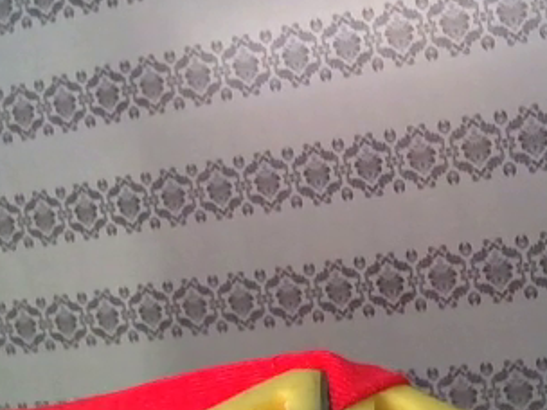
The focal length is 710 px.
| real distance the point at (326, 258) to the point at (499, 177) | 21 cm |
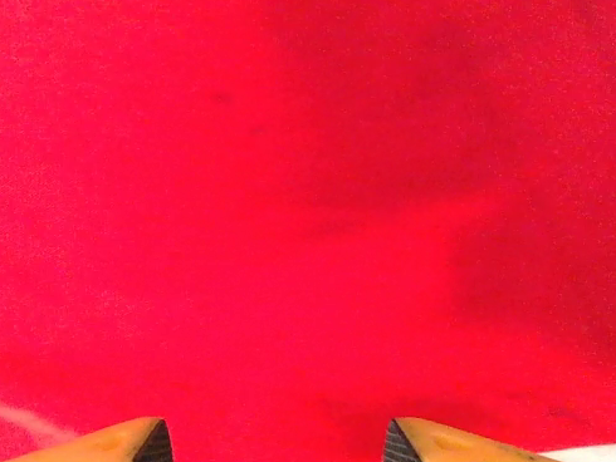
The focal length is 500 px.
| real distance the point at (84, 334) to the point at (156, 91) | 8 cm |
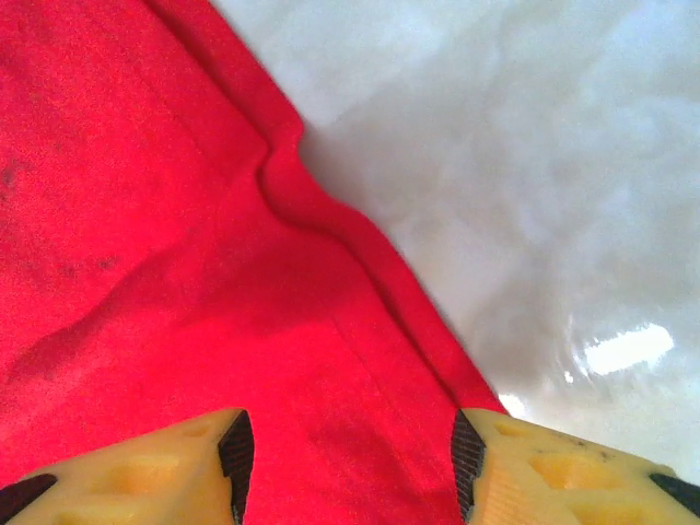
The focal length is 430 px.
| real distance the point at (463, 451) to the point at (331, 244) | 5 cm |
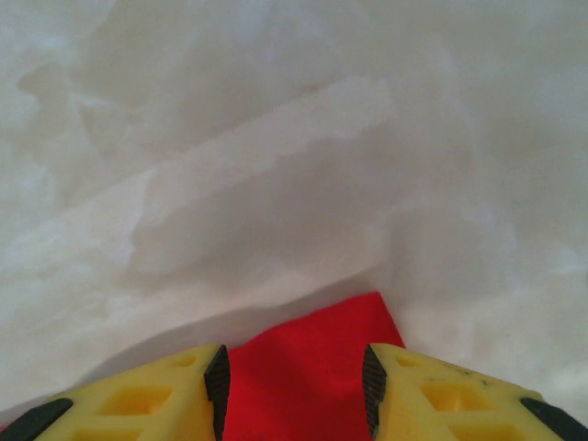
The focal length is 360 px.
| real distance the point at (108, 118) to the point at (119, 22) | 3 cm |
